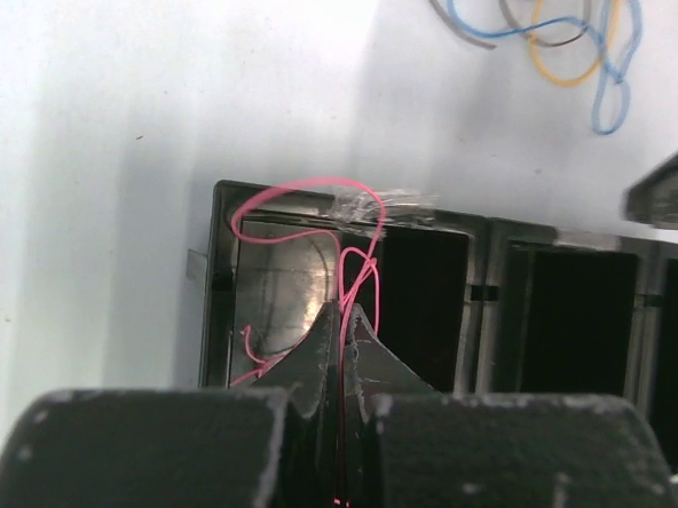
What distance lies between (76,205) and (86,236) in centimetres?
1.5

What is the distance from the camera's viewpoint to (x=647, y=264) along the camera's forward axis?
24.5cm

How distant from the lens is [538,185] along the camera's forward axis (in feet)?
1.032

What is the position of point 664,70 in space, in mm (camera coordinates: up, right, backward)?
(152, 270, -365)

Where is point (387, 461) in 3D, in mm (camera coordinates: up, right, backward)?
(-15, 4, -33)

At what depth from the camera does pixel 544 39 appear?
31.1 cm

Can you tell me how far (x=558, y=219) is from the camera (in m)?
0.324

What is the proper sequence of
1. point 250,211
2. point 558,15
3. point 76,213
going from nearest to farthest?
point 250,211 → point 76,213 → point 558,15

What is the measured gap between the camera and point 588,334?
10.59 inches

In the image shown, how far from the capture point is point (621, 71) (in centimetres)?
34.4

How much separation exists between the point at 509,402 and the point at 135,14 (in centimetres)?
24.1

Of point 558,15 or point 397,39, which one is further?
point 558,15

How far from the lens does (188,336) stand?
22.6 cm

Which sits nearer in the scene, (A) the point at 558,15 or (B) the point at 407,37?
(B) the point at 407,37

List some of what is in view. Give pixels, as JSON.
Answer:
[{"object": "red cable", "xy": [307, 182]}]

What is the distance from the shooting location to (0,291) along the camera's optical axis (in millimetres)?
194

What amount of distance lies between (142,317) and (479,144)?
226 mm

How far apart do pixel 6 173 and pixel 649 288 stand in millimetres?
327
